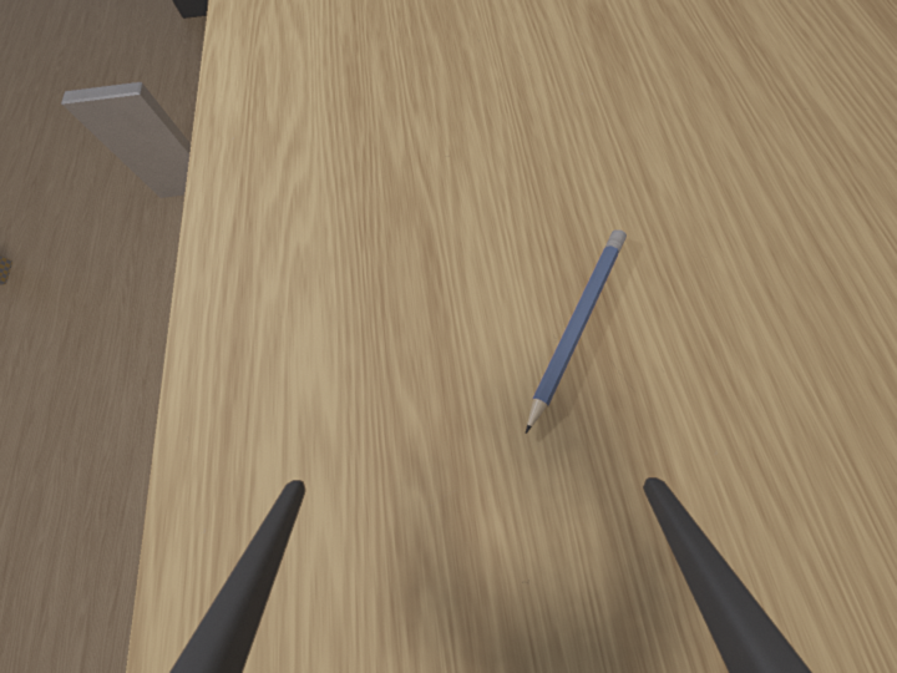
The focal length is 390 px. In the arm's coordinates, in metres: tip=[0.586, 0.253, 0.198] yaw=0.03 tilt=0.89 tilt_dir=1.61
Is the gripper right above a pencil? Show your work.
Pencil: pixel (576, 327)
Going straight down, the gripper lands at: (466, 483)
Error right in the image ≈ 0.063 m
Error up in the image ≈ 0.081 m
Image right, in the arm's axes = (cos(yaw), sin(yaw)) = (cos(0.03), sin(0.03)) = (1.000, 0.030)
Image up, in the arm's axes = (-sin(yaw), cos(yaw)) = (-0.030, 1.000)
Move = error right × image right + error up × image up = 0.063 × (1.000, 0.030) + 0.081 × (-0.030, 1.000) = (0.061, 0.083) m
New position = tip + move = (0.586, 0.253) + (0.061, 0.083) = (0.647, 0.336) m
Distance to move = √(0.061² + 0.083²) = 0.103 m
Lined up (within 0.02 m)? 0.103 ≥ 0.02, so no
